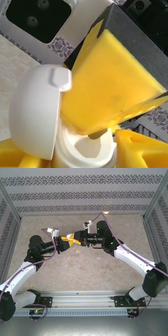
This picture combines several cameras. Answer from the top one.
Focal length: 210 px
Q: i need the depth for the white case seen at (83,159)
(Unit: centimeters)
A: 6.6cm or so.
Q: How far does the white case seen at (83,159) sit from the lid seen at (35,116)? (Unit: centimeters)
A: Best guess: 2.0cm.
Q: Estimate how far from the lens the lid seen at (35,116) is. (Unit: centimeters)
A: Looks like 6.4cm.
